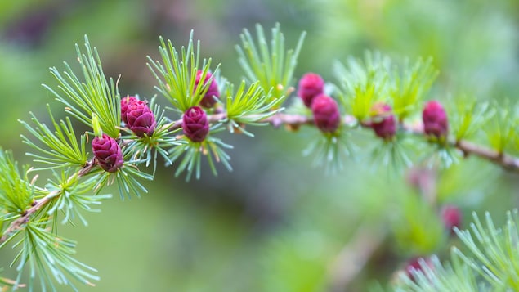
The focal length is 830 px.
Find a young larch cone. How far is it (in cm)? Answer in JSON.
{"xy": [325, 113], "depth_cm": 25.6}
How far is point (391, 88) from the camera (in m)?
0.264
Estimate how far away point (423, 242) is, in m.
0.319
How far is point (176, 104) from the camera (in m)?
0.234
